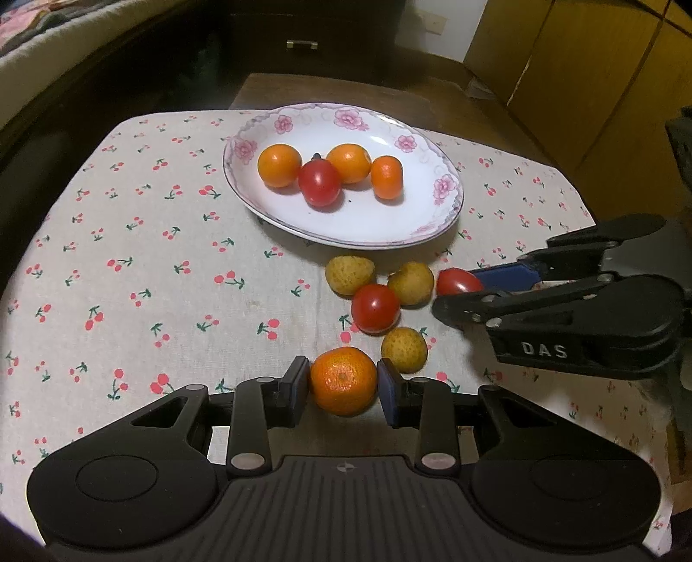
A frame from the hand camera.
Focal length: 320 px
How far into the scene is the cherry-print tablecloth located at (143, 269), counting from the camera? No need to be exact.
181 mm.
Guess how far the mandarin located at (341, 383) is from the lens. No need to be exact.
138 mm.
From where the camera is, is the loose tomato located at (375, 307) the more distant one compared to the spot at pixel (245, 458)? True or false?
True.
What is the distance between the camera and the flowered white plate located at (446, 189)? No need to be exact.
242 mm.
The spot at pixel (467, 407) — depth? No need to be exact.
93 mm.
